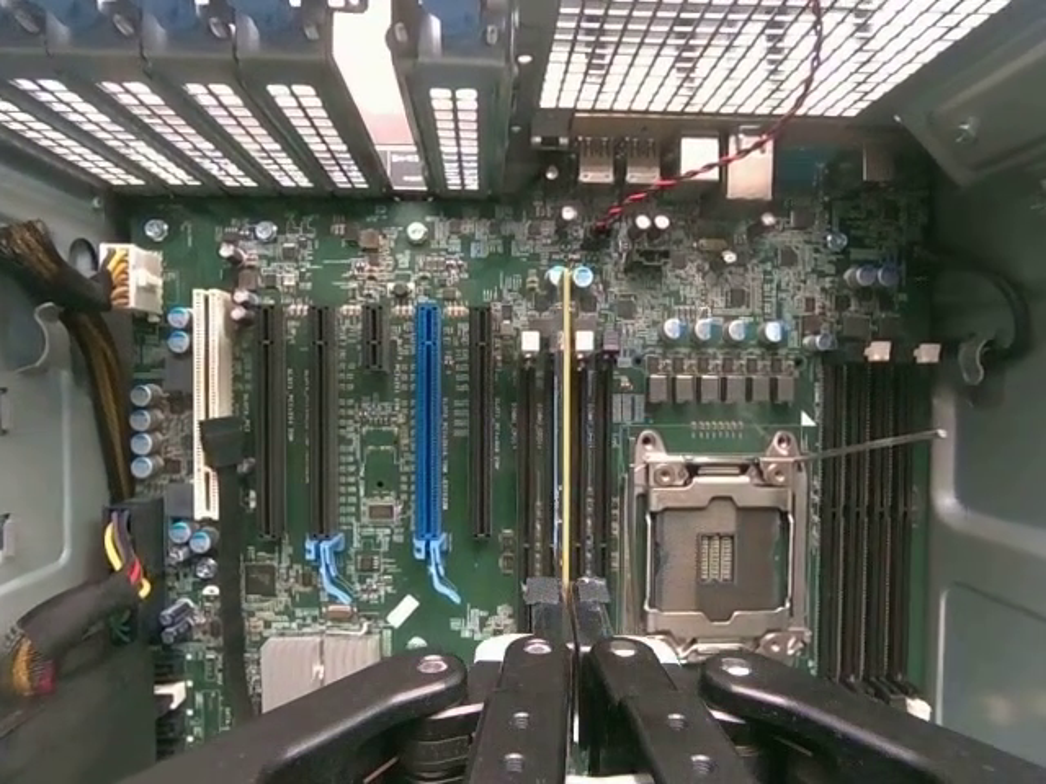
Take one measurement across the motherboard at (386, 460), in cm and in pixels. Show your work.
Actual size: about 27.2 cm
Opposite edges: (136, 473), (825, 438)
Size in the image = sqrt((825 - 136)^2 + (473 - 438)^2) = 690 px
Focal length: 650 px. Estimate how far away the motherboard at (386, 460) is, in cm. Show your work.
Depth = focal length * actual size / size in the image = 650 * 27.2 / 690 = 25.6 cm
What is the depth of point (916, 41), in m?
0.174
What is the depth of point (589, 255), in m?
0.258
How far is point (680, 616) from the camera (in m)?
0.257
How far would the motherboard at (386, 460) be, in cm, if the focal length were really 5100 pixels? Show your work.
Depth = focal length * actual size / size in the image = 5100 * 27.2 / 690 = 201.0 cm
